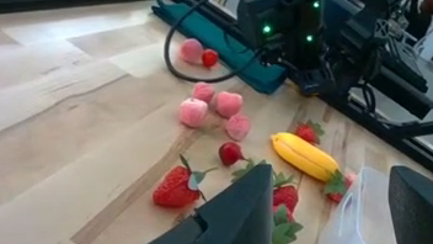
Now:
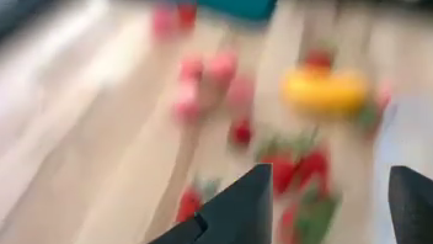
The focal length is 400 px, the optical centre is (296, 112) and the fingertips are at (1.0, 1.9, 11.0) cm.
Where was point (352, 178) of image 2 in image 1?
[309, 223]
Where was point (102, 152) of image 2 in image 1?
[112, 114]
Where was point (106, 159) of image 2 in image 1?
[114, 120]
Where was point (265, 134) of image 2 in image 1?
[249, 162]
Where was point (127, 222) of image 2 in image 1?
[114, 173]
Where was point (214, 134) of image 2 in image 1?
[207, 144]
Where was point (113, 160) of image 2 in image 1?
[120, 124]
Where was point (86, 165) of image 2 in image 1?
[96, 117]
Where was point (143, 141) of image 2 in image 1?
[148, 122]
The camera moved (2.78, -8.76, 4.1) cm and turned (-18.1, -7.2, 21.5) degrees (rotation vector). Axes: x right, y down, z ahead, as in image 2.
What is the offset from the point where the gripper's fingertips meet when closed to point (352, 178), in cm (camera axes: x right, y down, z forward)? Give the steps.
In image 1: (309, 223)
Lens distortion: small
With the camera's turn undone = (309, 223) rotated by (18.1, 7.2, -21.5) degrees = (374, 76)
Shift in y = 76 - 178 = -102 px
Pixels from centre = 76 - 112 = -36 px
Depth = (focal length × move down - pixels from centre × move ahead) / shift = (400 × (-8.76) - (-36) × 4.1) / (-102) = (-3504 - (-147.6)) / (-102) = -3356.4 / (-102) = 32.9 cm
Right of the camera = (x - centre x) × depth / focal length = (352 - 296) × 32.9 / 400 = 4.6 cm
Down from the camera = (y - centre y) × depth / focal length = (178 - 112) × 32.9 / 400 = 5.4 cm
From the fingertips = (right, down, depth) - fingertips = (4.6, 5.4, 32.9) - (1.0, 1.9, 11.0) = (3.6, 3.5, 21.9) cm
Would the fingertips close on that exact spot? no
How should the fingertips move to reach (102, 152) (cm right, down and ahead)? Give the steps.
In image 1: (112, 114)
Lens distortion: small
With the camera's turn undone = (112, 114) rotated by (18.1, 7.2, -21.5) degrees = (156, 48)
Shift in y = 48 - 152 = -104 px
Pixels from centre = 48 - 112 = -64 px
Depth = (focal length × move down - pixels from centre × move ahead) / shift = (400 × (-8.76) - (-64) × 4.1) / (-104) = (-3504 - (-262.4)) / (-104) = -3241.6 / (-104) = 31.2 cm
Right of the camera = (x - centre x) × depth / focal length = (102 - 296) × 31.2 / 400 = -15.1 cm
Down from the camera = (y - centre y) × depth / focal length = (152 - 112) × 31.2 / 400 = 3.1 cm
From the fingertips = (right, down, depth) - fingertips = (-15.1, 3.1, 31.2) - (1.0, 1.9, 11.0) = (-16.1, 1.2, 20.2) cm
Would the fingertips close on that exact spot? no
